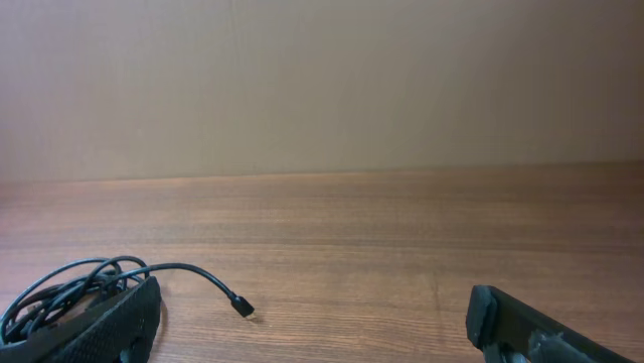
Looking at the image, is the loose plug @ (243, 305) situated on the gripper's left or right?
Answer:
left
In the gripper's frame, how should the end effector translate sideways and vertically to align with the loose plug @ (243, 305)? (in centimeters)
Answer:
7.6 cm left; 17.3 cm down
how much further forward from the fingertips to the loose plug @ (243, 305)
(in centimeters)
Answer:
around 16.9 cm
